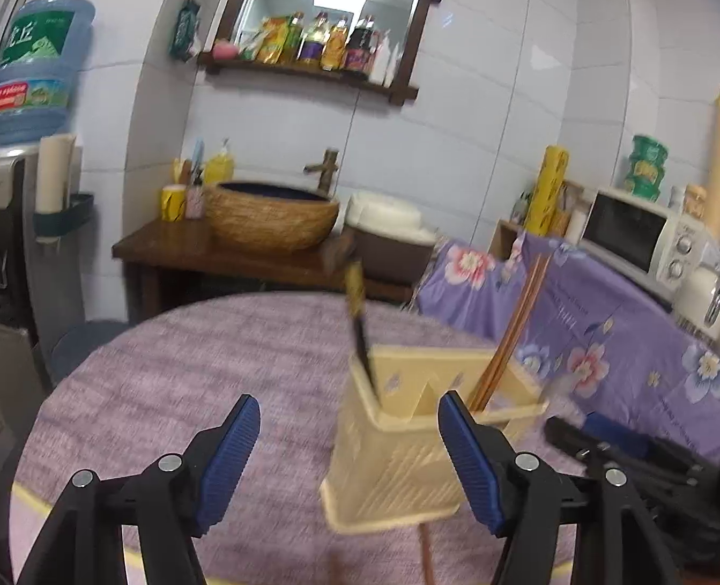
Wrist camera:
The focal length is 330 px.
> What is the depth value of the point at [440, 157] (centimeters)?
About 115.7 centimeters
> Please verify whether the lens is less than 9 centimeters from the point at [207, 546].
Nope
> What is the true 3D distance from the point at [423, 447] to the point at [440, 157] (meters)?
About 1.180 meters
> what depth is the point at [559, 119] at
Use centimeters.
About 112.6 centimeters
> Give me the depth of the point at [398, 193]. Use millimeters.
About 1194 millimeters
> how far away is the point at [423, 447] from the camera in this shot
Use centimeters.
About 18.3 centimeters
